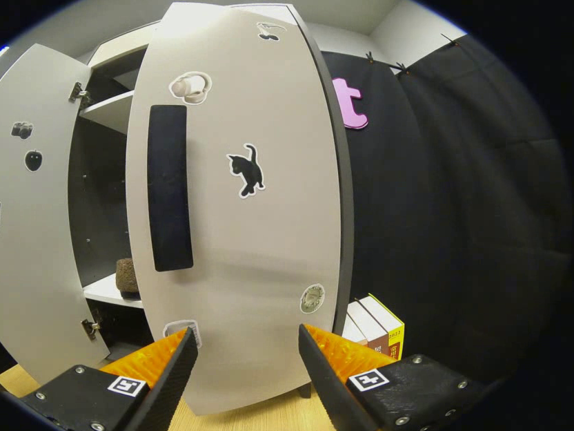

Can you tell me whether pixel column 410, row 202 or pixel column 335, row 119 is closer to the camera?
pixel column 335, row 119
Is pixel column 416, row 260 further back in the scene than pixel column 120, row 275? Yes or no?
yes
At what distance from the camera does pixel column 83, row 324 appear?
24.8 centimeters
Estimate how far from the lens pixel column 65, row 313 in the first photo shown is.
21.1 centimeters
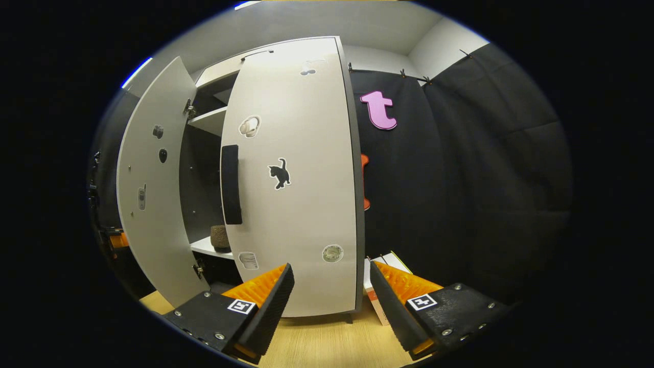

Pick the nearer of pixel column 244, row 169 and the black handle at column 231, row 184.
the black handle at column 231, row 184
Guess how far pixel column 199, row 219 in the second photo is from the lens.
43.7 centimeters
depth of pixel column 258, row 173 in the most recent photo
30.2 centimeters
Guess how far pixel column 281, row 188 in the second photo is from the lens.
31.0 centimeters
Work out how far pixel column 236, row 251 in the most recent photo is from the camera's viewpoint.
30.0 centimeters
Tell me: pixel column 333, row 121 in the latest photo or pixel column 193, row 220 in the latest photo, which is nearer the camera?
pixel column 333, row 121 in the latest photo
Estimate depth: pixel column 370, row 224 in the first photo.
83.1 centimeters
